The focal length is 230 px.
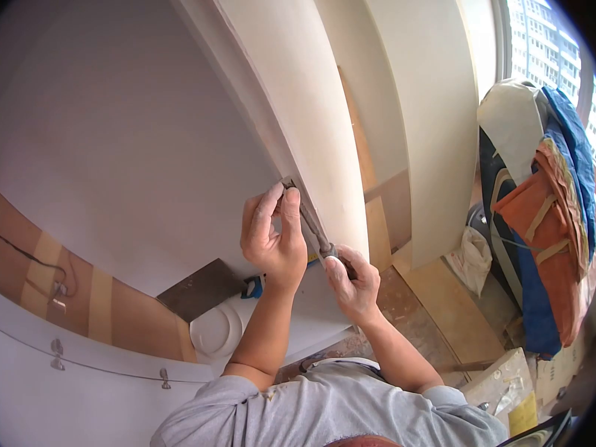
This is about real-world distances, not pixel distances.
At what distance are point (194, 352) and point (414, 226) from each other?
1.604m

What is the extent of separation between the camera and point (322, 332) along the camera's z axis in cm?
125.8

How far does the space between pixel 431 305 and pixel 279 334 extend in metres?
1.459

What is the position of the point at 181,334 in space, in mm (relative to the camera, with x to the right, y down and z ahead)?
(-731, 706, 1200)

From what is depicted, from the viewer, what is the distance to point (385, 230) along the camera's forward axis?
4.525ft

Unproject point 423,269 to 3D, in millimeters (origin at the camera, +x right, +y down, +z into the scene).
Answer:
(956, 338, 1533)

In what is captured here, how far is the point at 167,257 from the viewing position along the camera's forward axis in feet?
3.994

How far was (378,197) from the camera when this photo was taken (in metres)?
1.217

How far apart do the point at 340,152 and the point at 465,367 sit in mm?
1673

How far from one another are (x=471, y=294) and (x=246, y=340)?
65.14 inches

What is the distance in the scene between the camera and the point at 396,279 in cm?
159.1

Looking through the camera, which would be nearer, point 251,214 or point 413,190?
point 251,214

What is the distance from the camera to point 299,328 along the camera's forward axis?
1198 millimetres

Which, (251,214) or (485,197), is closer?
(251,214)

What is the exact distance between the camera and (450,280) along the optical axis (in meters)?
1.375

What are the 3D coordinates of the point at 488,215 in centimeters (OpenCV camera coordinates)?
(121.3, -6.5, 107.7)

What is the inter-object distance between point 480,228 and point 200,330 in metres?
2.233

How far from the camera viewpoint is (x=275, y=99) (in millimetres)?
189

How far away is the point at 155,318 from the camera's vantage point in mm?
1090

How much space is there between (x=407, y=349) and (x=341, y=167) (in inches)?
14.07
